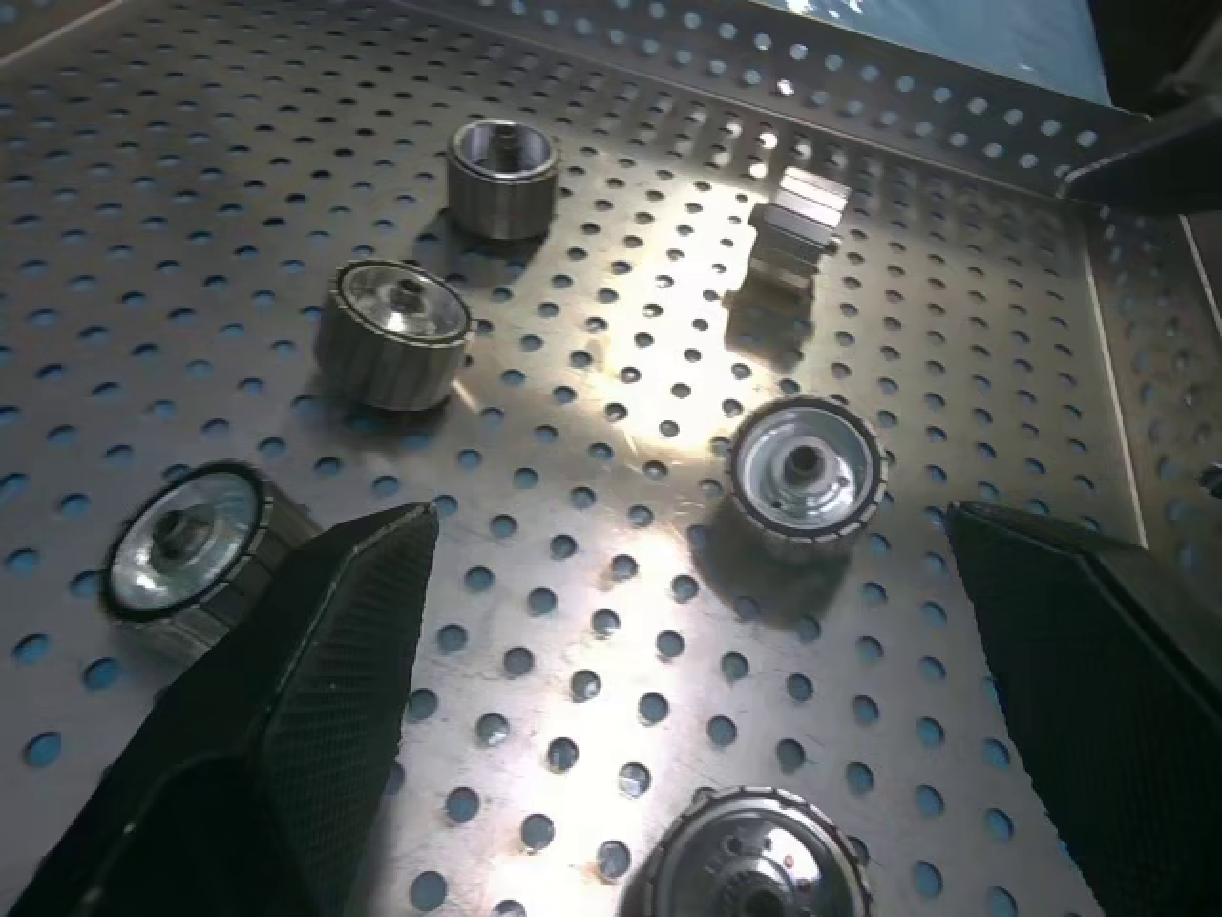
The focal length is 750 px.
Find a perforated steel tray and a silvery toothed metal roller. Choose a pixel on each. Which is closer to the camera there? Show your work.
Perforated steel tray: pixel (205, 153), depth ≈ 24.2 cm
Silvery toothed metal roller: pixel (396, 329), depth ≈ 17.8 cm
Comparison: 17.8 < 24.2
Closer to the camera: silvery toothed metal roller
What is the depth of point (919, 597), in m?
0.179
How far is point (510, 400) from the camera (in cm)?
19.9
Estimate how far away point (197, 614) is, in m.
0.131
